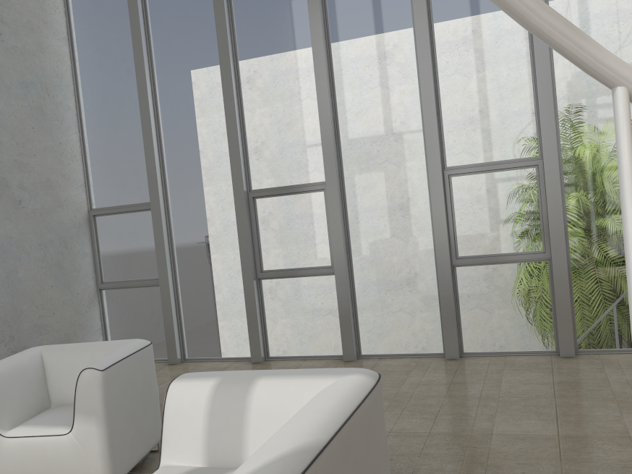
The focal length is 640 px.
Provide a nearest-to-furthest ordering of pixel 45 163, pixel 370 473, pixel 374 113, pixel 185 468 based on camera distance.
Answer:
pixel 370 473 → pixel 185 468 → pixel 374 113 → pixel 45 163

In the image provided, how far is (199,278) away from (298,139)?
1.69 meters

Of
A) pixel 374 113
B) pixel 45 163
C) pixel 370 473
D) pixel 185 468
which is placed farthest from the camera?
pixel 45 163

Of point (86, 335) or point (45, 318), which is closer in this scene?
point (45, 318)

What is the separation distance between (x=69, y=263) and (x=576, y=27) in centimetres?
629

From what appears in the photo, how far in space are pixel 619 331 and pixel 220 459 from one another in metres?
3.77

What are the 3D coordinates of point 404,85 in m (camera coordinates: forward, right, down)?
(5.54, 0.76, -1.30)

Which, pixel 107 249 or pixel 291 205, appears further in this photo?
pixel 107 249

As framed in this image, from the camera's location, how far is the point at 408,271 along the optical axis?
564 cm

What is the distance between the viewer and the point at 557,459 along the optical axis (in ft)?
10.7

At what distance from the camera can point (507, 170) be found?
5.31 metres

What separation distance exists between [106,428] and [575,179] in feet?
12.9

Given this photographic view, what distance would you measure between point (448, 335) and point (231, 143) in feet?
8.58

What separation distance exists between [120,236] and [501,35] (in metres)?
4.11

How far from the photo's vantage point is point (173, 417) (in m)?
2.72

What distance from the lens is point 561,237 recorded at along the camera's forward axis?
16.8 ft

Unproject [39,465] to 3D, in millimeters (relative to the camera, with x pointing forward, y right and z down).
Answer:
(3294, -1427, 1179)

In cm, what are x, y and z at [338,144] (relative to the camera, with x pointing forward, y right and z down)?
(575, 20, -83)

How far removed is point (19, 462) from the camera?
331 cm

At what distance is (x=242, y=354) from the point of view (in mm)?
6228

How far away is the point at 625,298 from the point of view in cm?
510

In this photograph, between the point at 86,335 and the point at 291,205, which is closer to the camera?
the point at 291,205

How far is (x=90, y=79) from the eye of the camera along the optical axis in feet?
21.5
